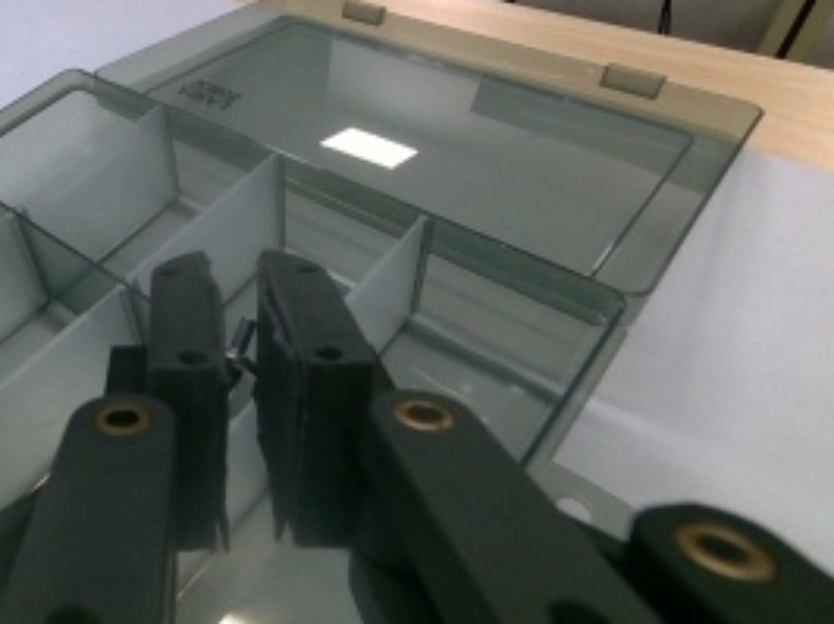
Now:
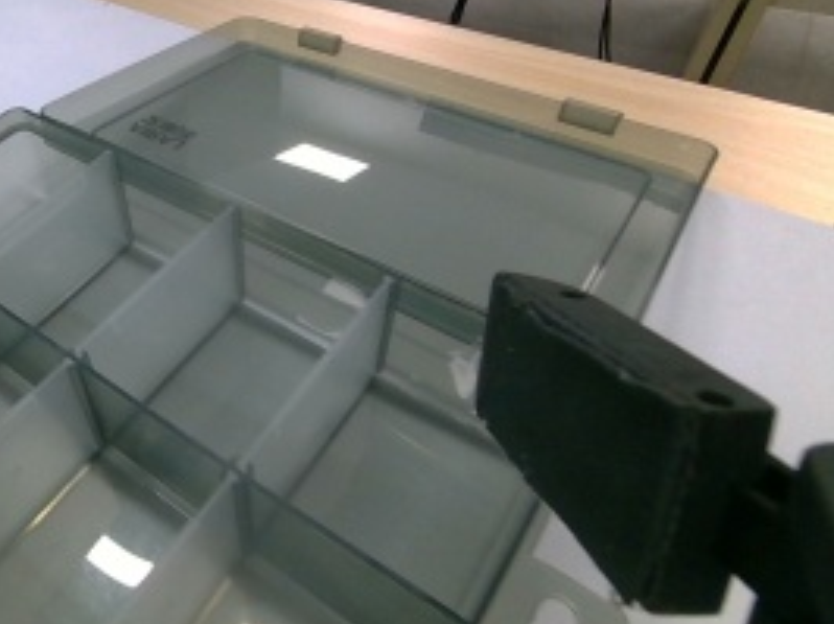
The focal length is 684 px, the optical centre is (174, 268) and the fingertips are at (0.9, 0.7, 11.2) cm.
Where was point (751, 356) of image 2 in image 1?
[783, 306]
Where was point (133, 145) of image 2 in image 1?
[181, 104]
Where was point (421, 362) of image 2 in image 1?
[453, 306]
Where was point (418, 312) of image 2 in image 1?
[452, 251]
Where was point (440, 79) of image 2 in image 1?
[485, 48]
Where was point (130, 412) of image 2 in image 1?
[174, 331]
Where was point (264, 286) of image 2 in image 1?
[305, 239]
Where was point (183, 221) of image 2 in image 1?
[228, 177]
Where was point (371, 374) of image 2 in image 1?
[405, 316]
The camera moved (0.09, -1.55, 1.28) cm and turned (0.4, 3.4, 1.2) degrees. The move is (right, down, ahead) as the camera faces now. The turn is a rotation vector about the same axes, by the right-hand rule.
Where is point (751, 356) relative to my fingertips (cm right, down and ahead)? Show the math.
Same point in image 1: (783, 306)
Lens distortion: small
Corrected for the turn = (783, 306) rotated by (-0.4, -3.4, -1.2) degrees = (715, 297)
Parallax in y = 297 - 356 = -59 px
Pixels from centre = 297 - 268 = 29 px
Depth = (focal length * move down - pixels from centre * move ahead) / parallax = (684 * (-1.55) - 29 * 1.28) / (-59) = (-1060.2 - 37.12) / (-59) = -1097.32 / (-59) = 18.6 cm
Right of the camera ~ 15.9 cm
Down from the camera ~ 2.4 cm
From the fingertips = (right, down, depth) - fingertips = (15.9, 2.4, 18.6) - (0.9, 0.7, 11.2) = (15.0, 1.7, 7.4) cm
Is that point where the fingertips would close? no
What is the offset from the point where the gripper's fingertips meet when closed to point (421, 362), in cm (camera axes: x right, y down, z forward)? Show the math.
Same point in image 1: (453, 306)
Lens distortion: small
Corrected for the turn = (453, 306) rotated by (-0.4, -3.4, -1.2) degrees = (408, 305)
Parallax in y = 305 - 362 = -57 px
Pixels from centre = 305 - 268 = 37 px
Depth = (focal length * move down - pixels from centre * move ahead) / parallax = (684 * (-1.55) - 37 * 1.28) / (-57) = (-1060.2 - 47.36) / (-57) = -1107.56 / (-57) = 19.4 cm
Right of the camera = (x - centre x) * depth / focal length = (421 - 174) * 19.4 / 684 = 7.0 cm
Down from the camera = (y - centre y) * depth / focal length = (362 - 268) * 19.4 / 684 = 2.7 cm
From the fingertips = (right, down, depth) - fingertips = (7.0, 2.7, 19.4) - (0.9, 0.7, 11.2) = (6.1, 2.0, 8.2) cm
Is that point where the fingertips would close? no
